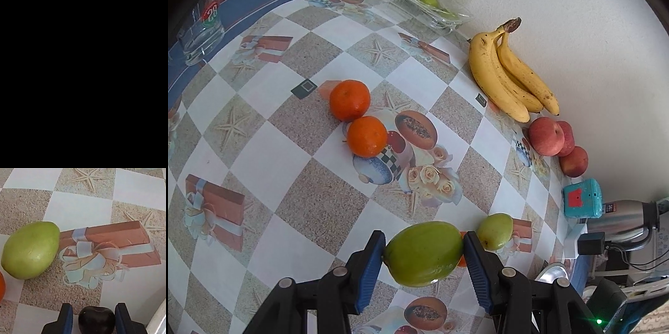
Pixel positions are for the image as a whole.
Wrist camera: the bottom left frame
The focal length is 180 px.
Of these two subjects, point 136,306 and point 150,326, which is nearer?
point 150,326

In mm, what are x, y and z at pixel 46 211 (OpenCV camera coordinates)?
(-37, -40, 175)

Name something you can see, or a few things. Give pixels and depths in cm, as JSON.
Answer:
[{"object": "dark plum", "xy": [96, 324], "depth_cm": 11.0}]

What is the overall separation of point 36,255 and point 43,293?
0.036 meters

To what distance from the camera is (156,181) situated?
0.203 meters

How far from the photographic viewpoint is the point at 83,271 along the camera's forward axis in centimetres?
14.8

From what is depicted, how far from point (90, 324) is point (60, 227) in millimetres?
93

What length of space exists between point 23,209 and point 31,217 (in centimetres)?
1.5

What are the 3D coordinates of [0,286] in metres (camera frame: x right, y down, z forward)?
(-0.062, 0.026, 0.122)

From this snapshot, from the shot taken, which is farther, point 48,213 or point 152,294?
point 48,213

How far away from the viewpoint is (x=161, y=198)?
189 millimetres

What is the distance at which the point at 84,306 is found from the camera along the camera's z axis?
5.32 inches

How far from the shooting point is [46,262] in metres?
0.130

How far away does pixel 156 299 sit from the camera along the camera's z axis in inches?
5.41

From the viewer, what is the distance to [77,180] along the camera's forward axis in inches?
7.71

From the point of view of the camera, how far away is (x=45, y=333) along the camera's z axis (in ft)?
0.281

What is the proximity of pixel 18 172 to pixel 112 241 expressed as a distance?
5.93 inches
